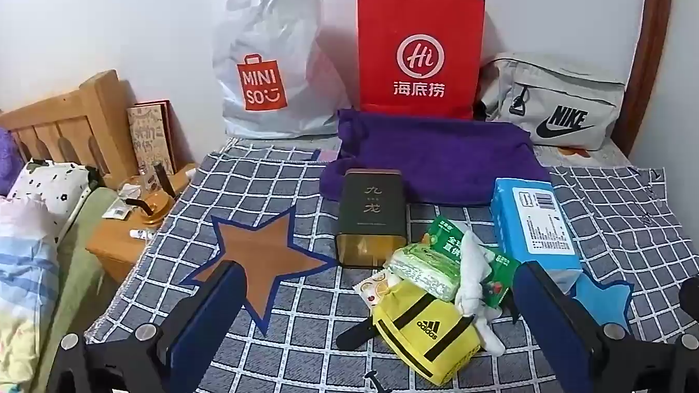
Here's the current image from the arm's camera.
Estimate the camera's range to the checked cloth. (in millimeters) 287mm, roughly.
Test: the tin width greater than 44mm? Yes.
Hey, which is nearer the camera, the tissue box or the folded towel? The tissue box is nearer the lens.
